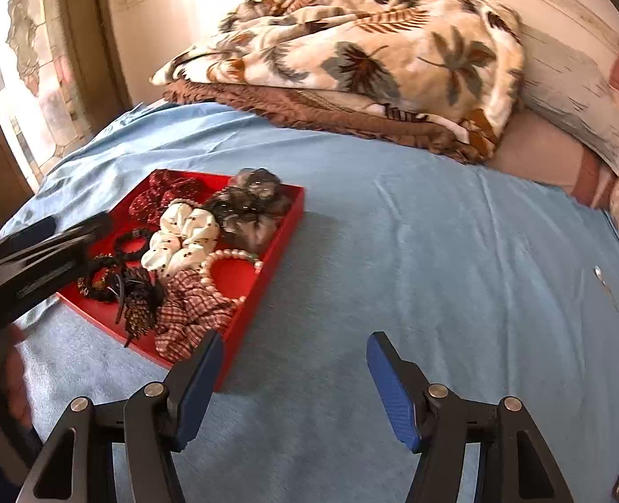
- pixel x=138, y=62 camera distance: 80.0 centimeters
- distance from camera to pixel x=349, y=438: 16.6 centimeters
- farther one between pixel x=168, y=358 and pixel x=379, y=179: Pixel x=379, y=179
